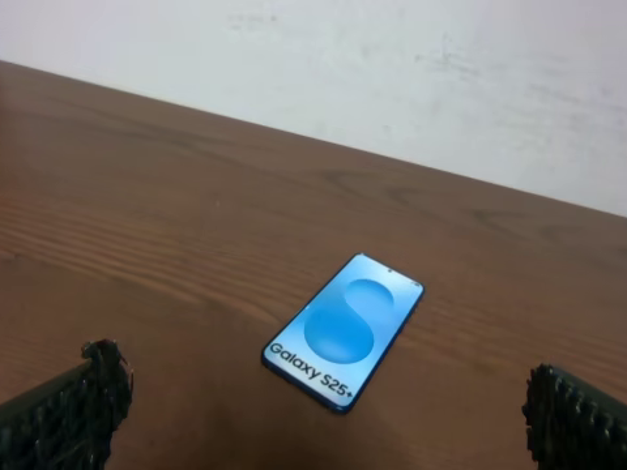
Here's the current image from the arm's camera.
What distance separates the point at <127, 353> from the camera, in cm? Round it. Answer in a sentence.
Answer: The point at <127, 353> sits about 29cm away.
What distance separates the point at <384, 398> from the camera, in cm? Round it. Answer in a sentence.
Answer: The point at <384, 398> sits about 30cm away.
What distance separates the point at <12, 188> from the camera, in cm? Round it. Answer in a sentence.
Answer: The point at <12, 188> sits about 40cm away.
